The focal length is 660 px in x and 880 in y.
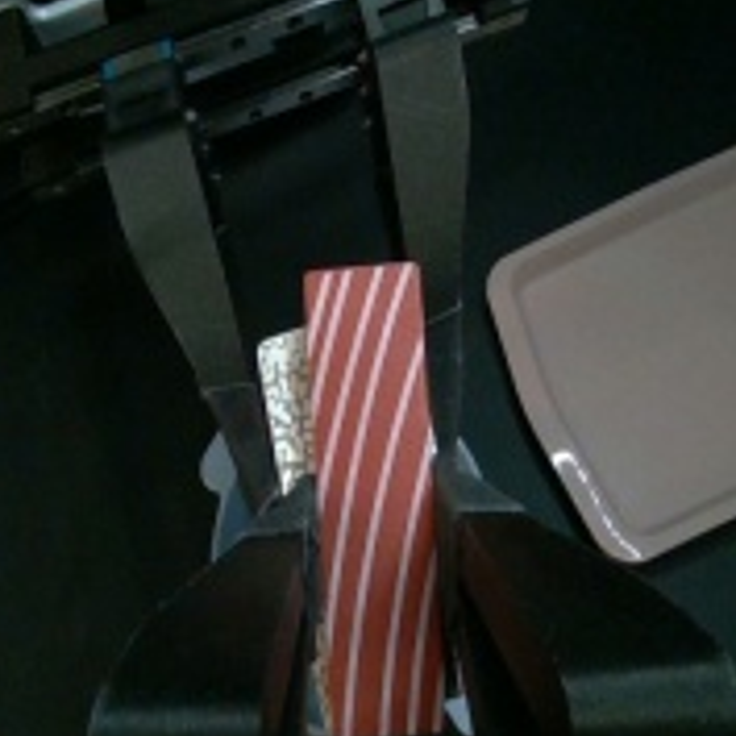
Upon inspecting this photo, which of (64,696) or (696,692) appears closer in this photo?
(696,692)

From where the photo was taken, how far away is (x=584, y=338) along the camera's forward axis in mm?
352

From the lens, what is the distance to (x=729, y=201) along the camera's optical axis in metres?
0.386

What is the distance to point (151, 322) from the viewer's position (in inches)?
15.73

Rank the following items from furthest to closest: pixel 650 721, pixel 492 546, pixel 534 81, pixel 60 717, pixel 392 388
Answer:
1. pixel 534 81
2. pixel 60 717
3. pixel 392 388
4. pixel 492 546
5. pixel 650 721

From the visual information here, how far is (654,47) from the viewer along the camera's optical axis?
460 millimetres

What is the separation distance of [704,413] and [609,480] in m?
0.056

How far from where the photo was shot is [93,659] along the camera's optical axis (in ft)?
0.999

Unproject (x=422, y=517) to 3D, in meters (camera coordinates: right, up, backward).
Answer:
(0.011, -0.022, -0.128)

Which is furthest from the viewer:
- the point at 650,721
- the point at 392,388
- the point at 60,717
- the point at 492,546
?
the point at 60,717

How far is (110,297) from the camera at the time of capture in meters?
0.414

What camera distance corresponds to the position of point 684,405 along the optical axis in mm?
327

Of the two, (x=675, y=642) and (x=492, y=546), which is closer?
(x=675, y=642)

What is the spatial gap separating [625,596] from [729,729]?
18mm

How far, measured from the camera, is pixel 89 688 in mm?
298

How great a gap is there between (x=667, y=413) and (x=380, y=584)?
0.809 ft

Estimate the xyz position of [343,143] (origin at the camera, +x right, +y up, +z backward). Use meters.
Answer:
(-0.017, 0.114, -0.452)

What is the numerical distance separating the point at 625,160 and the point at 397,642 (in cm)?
35.4

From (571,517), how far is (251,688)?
26.1 cm

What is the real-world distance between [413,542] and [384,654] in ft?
0.056

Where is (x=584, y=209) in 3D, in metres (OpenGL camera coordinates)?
(0.129, 0.070, -0.399)

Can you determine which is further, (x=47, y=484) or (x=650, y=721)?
(x=47, y=484)

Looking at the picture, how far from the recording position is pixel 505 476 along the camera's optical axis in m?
0.323
